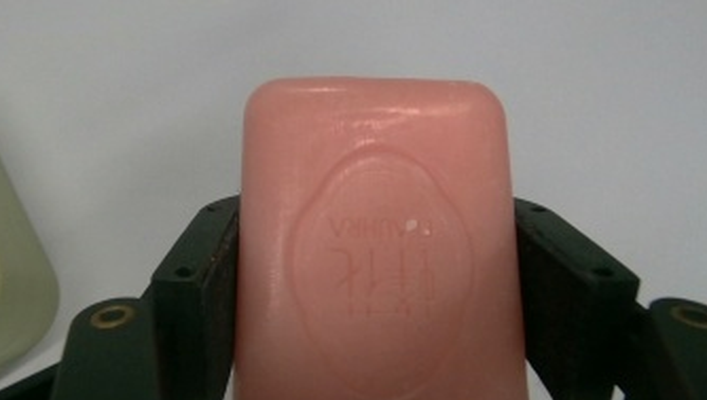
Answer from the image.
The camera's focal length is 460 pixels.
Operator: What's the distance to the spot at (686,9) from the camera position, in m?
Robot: 0.235 meters
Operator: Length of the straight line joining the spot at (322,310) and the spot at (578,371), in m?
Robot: 0.041 meters
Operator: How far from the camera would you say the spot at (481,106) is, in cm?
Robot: 8.8 centimeters
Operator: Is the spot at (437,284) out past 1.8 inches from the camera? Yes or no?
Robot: yes
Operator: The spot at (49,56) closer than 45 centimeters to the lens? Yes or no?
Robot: yes
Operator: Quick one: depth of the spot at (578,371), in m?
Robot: 0.073 meters
